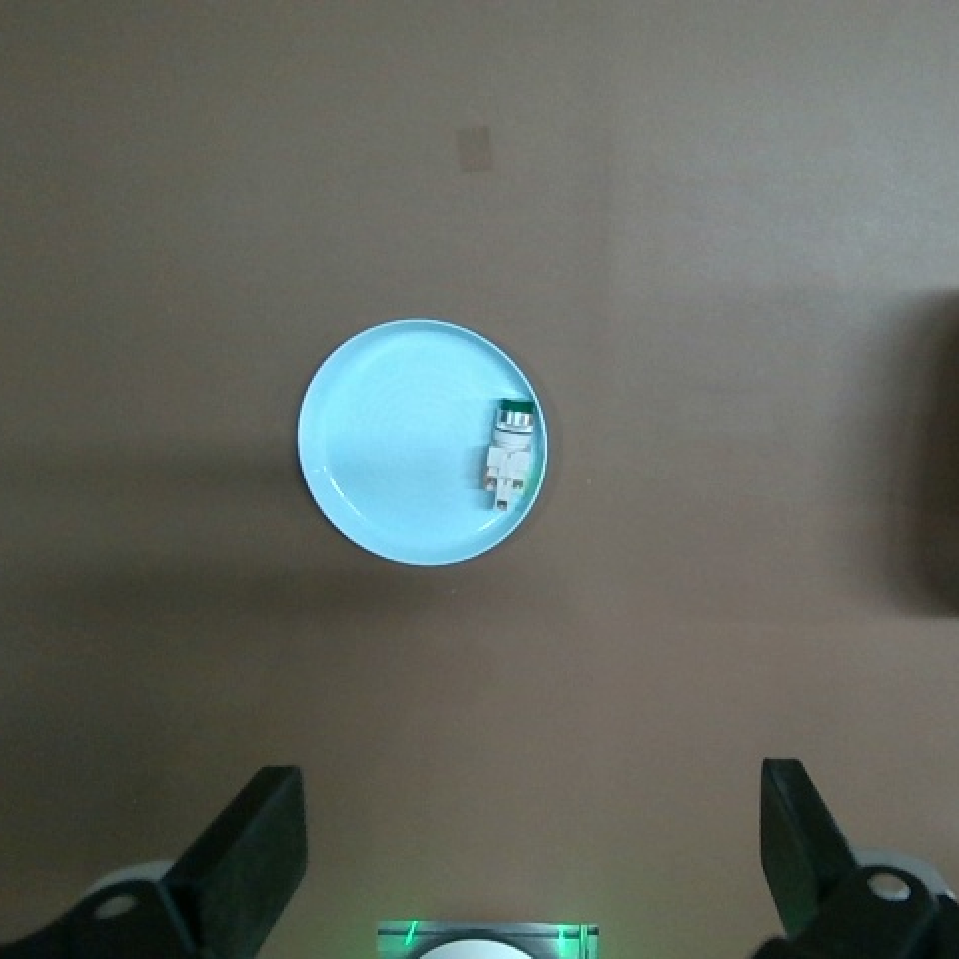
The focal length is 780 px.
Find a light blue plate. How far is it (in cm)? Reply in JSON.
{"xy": [400, 408], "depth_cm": 58.1}
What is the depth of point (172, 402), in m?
0.581
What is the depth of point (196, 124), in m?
0.538
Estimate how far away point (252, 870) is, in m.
0.127
